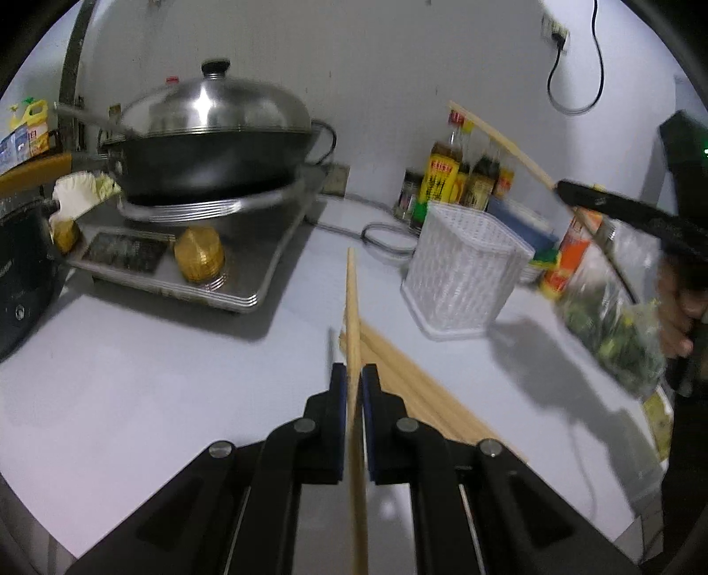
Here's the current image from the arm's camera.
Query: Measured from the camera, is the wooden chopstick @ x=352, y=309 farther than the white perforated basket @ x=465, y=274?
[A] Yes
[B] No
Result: B
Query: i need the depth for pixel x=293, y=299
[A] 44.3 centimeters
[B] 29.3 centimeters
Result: B
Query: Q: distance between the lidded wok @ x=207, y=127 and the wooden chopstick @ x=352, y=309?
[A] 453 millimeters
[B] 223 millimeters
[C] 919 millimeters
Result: B
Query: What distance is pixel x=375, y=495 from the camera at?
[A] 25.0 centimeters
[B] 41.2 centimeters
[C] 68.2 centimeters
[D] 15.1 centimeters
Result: D
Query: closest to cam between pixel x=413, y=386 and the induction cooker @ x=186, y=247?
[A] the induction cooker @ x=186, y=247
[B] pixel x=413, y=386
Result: A
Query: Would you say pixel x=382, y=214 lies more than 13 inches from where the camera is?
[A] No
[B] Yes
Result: B
